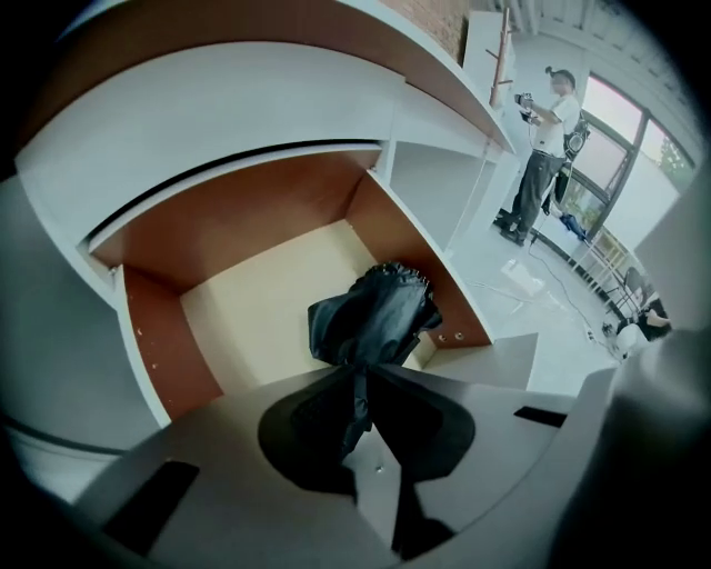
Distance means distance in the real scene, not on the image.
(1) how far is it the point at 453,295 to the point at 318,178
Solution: 20 centimeters
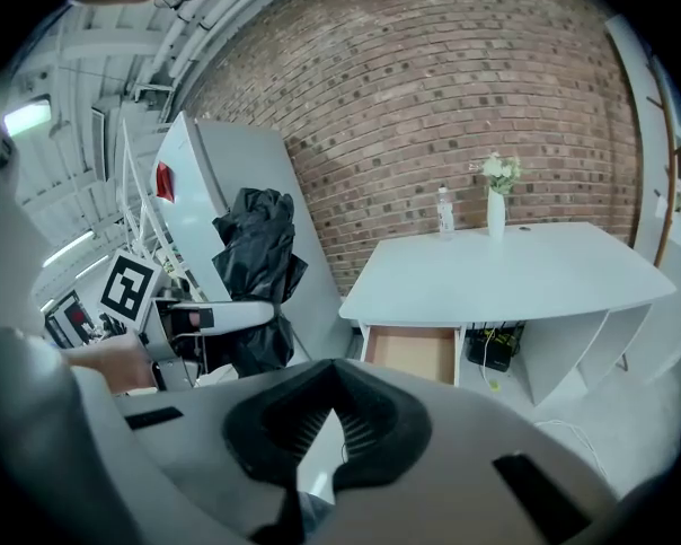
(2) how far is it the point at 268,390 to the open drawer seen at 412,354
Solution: 59 centimeters
